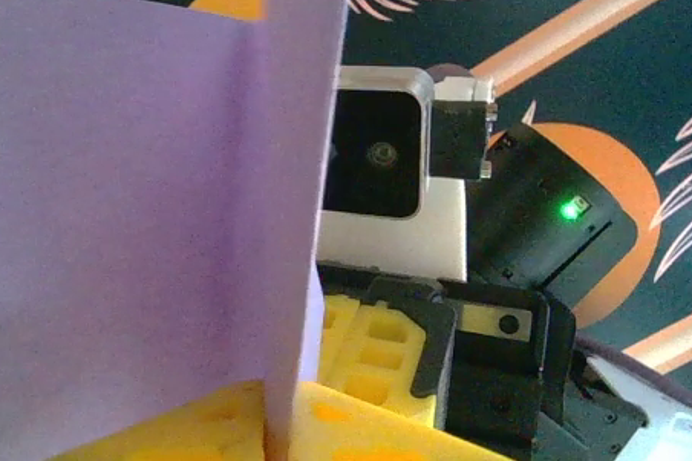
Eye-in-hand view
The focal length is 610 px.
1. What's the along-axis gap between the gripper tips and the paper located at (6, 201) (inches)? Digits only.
2.3
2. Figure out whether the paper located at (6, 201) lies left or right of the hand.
left
